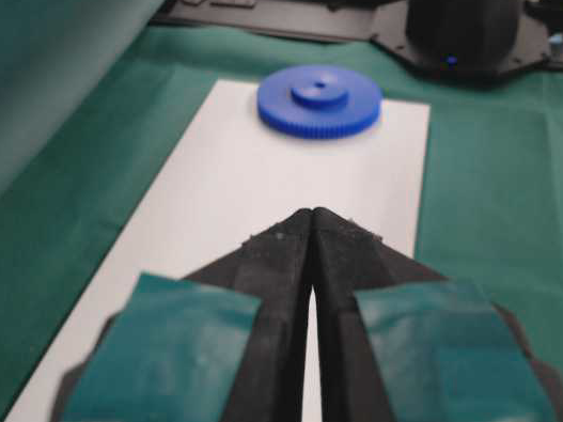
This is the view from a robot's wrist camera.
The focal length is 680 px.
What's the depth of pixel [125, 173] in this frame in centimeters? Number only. 58.5
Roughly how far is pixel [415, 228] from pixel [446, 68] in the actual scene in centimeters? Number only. 26.7
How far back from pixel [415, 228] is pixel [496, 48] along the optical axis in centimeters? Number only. 21.7
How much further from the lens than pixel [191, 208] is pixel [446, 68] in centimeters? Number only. 18.1
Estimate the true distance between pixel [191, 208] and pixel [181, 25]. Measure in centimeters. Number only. 37.1
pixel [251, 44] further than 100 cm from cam No
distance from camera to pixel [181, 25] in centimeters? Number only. 83.3
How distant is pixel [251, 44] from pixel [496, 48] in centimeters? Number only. 27.3
